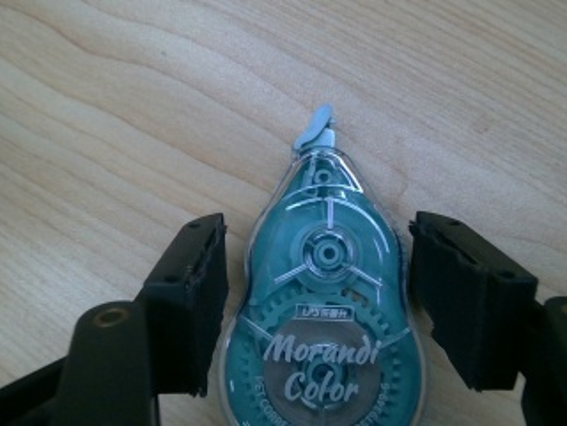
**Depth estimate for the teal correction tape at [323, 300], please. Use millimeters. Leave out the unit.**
81

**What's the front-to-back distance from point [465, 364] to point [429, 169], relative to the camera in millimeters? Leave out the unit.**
43

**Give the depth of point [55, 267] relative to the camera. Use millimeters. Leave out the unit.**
110

